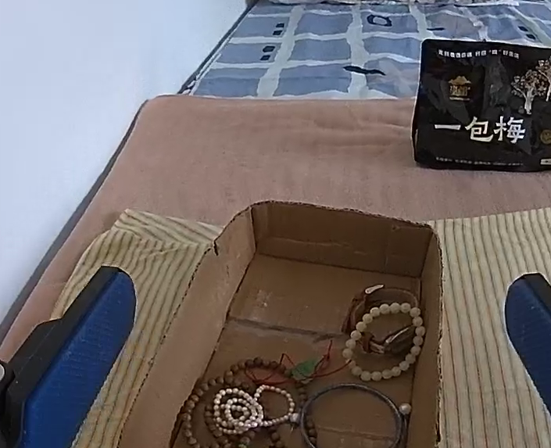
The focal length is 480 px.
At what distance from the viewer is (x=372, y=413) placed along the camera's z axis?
12.65 inches

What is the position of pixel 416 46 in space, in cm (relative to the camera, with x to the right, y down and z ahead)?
(27.4, -34.2, 86.5)

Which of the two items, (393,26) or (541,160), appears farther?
(393,26)

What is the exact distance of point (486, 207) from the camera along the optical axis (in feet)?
1.585

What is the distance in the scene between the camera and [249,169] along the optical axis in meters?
0.571

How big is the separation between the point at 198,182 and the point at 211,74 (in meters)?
0.369

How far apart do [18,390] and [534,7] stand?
1429 millimetres

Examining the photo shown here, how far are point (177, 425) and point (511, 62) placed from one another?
0.489 meters

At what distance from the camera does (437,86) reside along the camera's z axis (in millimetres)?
498

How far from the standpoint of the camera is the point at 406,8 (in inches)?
42.93

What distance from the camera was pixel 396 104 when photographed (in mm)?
663

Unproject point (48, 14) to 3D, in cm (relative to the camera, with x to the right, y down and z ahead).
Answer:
(-24.8, -21.1, 43.9)

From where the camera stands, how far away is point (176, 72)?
80.0cm

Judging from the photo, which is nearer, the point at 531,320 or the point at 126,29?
the point at 531,320

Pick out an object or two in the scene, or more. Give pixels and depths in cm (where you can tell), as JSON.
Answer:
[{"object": "dark bangle", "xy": [353, 426]}, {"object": "open cardboard box", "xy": [234, 274], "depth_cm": 41.4}, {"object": "pale bracelet", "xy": [383, 339]}]

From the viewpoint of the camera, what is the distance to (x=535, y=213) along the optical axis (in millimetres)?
456

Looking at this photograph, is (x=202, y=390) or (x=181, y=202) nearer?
(x=202, y=390)

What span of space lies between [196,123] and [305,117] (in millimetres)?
152
